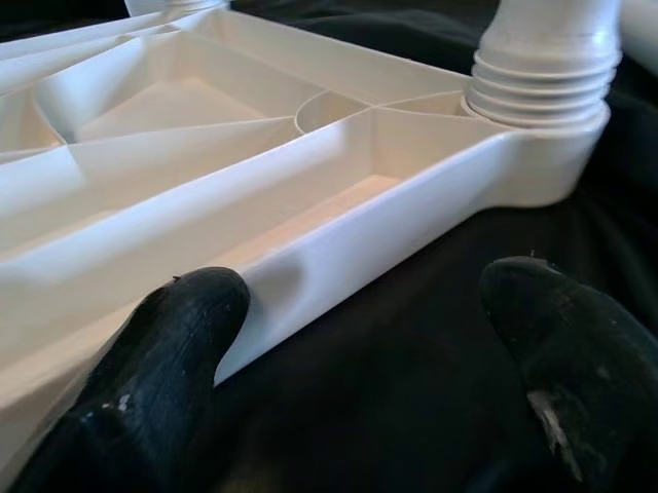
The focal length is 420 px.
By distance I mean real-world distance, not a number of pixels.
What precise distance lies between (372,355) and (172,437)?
79 mm

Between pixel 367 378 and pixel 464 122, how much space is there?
0.355 ft

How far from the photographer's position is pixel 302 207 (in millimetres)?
180

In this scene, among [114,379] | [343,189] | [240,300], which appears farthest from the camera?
[343,189]

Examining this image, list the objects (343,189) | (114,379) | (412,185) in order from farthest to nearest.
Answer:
1. (343,189)
2. (412,185)
3. (114,379)

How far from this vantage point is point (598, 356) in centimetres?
6.4

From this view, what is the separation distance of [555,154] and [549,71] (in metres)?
0.032

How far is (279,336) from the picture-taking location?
0.130m

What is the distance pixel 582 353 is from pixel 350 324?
85 millimetres

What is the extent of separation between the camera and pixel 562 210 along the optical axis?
0.182 metres

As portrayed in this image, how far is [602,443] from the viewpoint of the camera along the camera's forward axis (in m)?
0.063

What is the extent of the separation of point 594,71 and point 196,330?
15.9 centimetres

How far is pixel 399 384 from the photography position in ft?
0.406

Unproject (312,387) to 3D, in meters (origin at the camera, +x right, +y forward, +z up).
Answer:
(-0.005, 0.126, -0.044)

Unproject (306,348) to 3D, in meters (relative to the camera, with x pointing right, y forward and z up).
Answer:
(-0.007, 0.137, -0.035)

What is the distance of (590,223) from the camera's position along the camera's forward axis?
17.2 centimetres

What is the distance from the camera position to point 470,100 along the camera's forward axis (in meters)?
0.176

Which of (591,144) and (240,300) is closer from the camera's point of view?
(240,300)

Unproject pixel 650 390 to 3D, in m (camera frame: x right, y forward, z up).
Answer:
(0.045, 0.058, -0.021)

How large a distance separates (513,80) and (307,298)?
0.369 ft

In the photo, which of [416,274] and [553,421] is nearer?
[553,421]

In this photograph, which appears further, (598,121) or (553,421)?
(598,121)

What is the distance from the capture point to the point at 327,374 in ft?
0.423
